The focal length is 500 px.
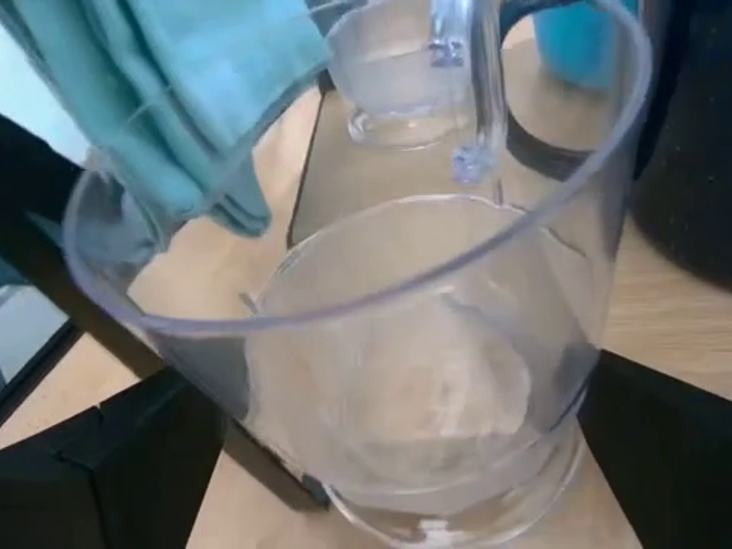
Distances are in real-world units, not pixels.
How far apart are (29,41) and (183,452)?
0.07 meters

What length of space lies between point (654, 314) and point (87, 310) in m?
0.13

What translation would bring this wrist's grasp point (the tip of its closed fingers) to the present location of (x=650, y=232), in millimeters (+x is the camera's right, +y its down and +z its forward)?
(68, -31, 27)

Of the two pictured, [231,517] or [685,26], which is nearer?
[685,26]

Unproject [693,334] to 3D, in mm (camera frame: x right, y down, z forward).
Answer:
(79, 15, 119)

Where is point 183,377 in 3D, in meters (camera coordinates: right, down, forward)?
(-0.031, 0.018, 0.085)

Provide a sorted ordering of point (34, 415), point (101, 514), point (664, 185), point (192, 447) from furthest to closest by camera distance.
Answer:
point (34, 415)
point (664, 185)
point (192, 447)
point (101, 514)

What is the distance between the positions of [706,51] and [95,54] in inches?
4.44

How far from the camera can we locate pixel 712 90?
96 mm

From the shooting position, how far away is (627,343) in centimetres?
12.2

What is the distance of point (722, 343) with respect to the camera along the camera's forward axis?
116mm

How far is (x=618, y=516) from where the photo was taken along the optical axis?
0.13 metres

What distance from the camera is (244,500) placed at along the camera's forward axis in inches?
6.37

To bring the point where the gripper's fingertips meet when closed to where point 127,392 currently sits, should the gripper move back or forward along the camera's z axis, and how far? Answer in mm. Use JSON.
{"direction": "back", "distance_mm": 29}

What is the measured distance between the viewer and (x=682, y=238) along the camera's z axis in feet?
0.41

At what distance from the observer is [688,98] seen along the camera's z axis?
102mm

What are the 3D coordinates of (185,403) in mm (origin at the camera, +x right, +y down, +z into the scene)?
(-30, 21, 81)

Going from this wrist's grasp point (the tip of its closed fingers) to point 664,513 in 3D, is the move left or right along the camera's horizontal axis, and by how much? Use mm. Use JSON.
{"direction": "right", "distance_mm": 38}

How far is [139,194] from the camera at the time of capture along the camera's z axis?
102mm

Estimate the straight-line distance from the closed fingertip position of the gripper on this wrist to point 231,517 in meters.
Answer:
0.10

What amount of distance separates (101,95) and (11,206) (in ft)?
0.09

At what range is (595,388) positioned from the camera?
9.4 cm

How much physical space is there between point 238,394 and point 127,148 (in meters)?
0.05

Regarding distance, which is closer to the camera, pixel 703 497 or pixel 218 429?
pixel 703 497

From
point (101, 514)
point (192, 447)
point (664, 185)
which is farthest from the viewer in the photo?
point (664, 185)

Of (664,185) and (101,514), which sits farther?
(664,185)

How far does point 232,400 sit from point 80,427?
2.2 centimetres
